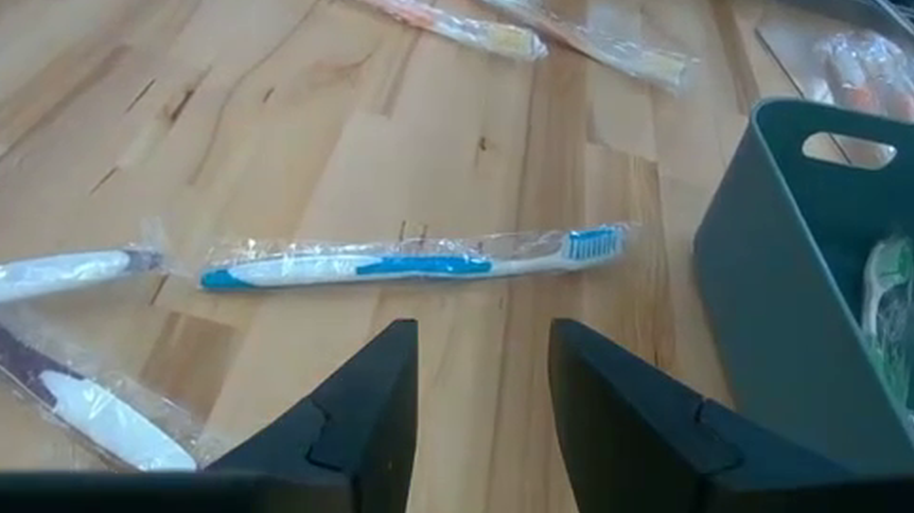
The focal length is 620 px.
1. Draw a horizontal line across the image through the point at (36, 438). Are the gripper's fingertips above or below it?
The gripper's fingertips appear above the point at (36, 438) in the image.
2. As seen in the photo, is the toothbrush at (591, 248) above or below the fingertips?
In the photo, the toothbrush at (591, 248) is above the fingertips.
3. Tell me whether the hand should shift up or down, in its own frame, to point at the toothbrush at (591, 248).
You'd move down.
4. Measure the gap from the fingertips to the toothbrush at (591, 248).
182 mm, roughly.
